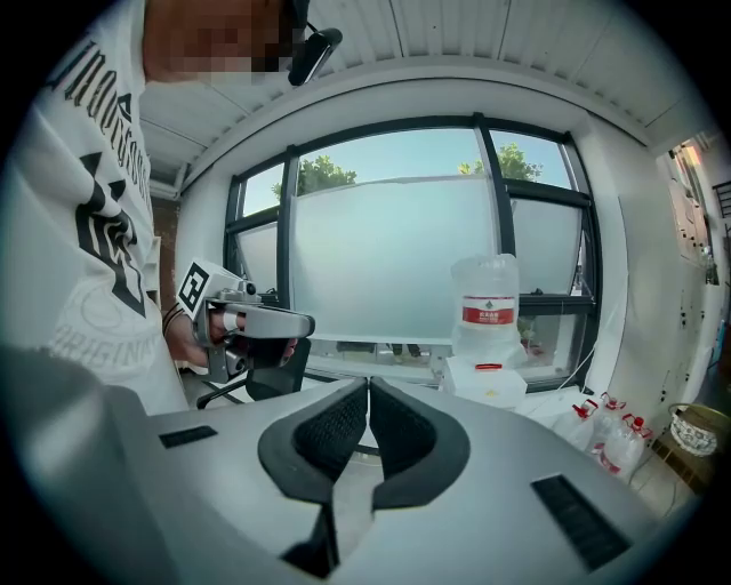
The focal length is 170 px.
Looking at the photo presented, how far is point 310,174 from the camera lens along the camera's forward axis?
138.2 cm

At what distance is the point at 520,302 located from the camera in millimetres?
950

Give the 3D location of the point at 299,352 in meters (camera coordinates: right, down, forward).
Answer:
(-0.334, 0.286, 0.780)

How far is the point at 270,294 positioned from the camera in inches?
61.05

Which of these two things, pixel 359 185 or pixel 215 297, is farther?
pixel 359 185

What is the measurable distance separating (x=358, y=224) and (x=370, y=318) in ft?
2.404

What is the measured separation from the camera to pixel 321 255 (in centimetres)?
139.0

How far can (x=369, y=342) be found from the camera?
1.354 m

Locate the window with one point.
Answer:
(388, 251)

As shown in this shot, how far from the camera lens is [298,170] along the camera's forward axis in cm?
140.8

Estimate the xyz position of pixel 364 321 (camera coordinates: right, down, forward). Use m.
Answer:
(-0.031, 0.222, 1.342)

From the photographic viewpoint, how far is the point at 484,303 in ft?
1.849

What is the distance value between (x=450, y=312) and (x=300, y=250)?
4.320 ft

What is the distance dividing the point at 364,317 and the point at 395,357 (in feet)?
1.440

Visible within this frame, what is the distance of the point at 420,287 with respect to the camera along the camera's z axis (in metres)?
1.200

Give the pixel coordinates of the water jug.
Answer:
(484,306)

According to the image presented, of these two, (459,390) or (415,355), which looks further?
(415,355)

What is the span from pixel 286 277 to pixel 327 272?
384mm

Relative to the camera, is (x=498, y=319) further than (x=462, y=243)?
No
